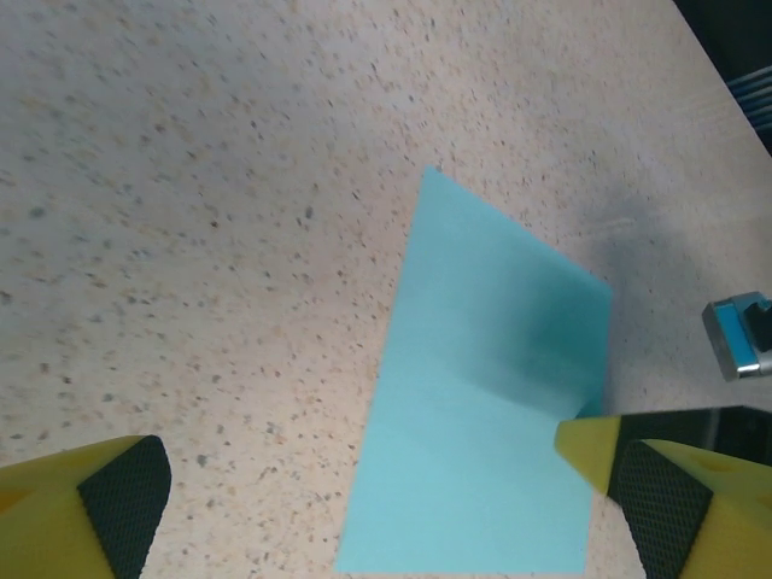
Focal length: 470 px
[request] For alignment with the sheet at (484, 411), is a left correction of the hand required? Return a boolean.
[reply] False
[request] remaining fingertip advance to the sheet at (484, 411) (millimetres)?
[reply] 132
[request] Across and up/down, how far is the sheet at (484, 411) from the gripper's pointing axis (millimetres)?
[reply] right 50, then down 104
